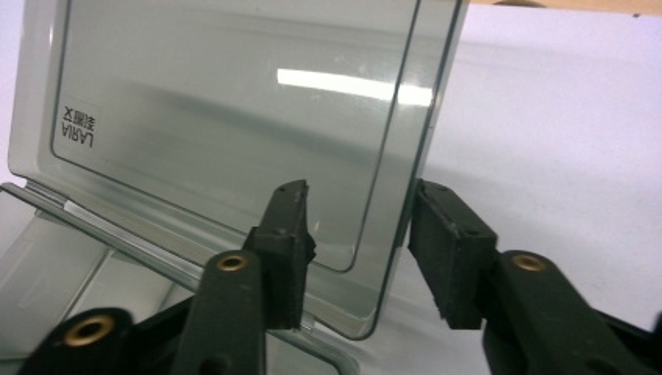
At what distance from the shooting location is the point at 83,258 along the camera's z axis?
169 millimetres

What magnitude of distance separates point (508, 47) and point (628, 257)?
0.385 ft

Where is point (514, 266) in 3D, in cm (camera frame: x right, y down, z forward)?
(3.7, 1.6, 6.8)

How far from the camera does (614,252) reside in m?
0.131

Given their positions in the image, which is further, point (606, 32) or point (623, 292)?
point (606, 32)

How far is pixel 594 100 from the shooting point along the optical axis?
0.160 meters

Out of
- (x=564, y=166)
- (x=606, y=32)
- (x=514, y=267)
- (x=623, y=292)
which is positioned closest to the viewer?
(x=514, y=267)

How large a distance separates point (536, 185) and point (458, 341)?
2.98 inches

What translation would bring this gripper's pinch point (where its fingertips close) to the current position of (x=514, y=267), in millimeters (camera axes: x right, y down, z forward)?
(28, 10, -45)

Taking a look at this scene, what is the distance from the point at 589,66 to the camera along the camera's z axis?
16.8 cm

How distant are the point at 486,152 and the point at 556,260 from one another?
55 millimetres

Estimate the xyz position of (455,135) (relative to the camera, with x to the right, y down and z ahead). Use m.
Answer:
(0.062, -0.026, 0.167)

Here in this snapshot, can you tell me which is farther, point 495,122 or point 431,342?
point 495,122

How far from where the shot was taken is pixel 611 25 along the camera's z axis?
175 mm

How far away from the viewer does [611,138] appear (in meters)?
0.151

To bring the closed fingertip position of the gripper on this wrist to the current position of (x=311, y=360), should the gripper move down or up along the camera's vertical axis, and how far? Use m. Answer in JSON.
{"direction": "down", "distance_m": 0.063}

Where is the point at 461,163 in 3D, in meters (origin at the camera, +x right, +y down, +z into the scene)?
(0.062, -0.011, 0.160)

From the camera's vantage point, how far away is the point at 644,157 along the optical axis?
144 millimetres

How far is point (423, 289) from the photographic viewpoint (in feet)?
0.460

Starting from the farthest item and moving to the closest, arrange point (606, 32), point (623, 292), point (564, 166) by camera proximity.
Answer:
point (606, 32) > point (564, 166) > point (623, 292)

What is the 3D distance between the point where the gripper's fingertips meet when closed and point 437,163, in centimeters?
6.9

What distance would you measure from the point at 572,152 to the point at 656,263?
0.052 metres

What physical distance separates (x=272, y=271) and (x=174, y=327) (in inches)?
0.83

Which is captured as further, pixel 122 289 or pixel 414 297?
pixel 122 289

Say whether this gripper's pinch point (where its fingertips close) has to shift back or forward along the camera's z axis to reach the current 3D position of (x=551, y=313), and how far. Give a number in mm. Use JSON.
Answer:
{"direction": "back", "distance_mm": 57}

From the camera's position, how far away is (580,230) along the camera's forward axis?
137 millimetres

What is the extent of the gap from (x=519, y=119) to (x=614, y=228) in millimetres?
62
